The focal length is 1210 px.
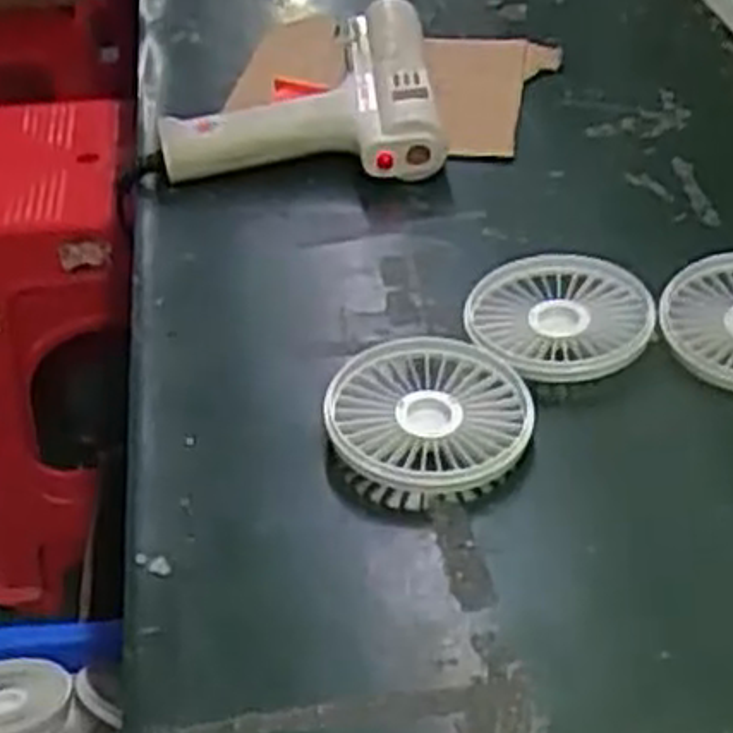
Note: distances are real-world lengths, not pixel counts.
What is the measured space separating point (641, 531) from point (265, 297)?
234mm

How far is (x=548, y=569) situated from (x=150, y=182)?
36.2 centimetres

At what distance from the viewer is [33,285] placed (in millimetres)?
1180

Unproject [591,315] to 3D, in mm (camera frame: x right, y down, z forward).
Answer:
(108, -25, 578)

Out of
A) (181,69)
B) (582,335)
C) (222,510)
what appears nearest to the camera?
(222,510)

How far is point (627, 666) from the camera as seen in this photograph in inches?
16.86

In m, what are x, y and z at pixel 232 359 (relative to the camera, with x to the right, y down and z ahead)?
(-0.064, -0.003, 0.585)

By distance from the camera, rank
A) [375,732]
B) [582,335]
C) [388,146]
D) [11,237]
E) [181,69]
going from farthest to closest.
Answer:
[11,237]
[181,69]
[388,146]
[582,335]
[375,732]

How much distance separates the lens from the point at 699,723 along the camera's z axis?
40.9 cm

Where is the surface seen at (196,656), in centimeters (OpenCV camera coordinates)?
(-6.2, 10.6, 44.2)

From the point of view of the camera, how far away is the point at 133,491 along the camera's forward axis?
0.512 metres

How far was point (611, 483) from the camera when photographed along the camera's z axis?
0.512 meters

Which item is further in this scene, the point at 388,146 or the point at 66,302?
the point at 66,302

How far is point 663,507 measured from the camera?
49.7 centimetres

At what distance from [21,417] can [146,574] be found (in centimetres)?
83.8

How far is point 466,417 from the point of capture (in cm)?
52.7

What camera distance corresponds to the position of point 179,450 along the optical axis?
531 mm

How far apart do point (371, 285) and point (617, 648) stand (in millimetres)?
253

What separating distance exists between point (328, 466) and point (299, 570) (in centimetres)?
6.1

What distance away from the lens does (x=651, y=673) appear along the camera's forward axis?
1.397ft

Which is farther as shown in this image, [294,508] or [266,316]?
[266,316]

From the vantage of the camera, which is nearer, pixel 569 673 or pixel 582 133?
pixel 569 673
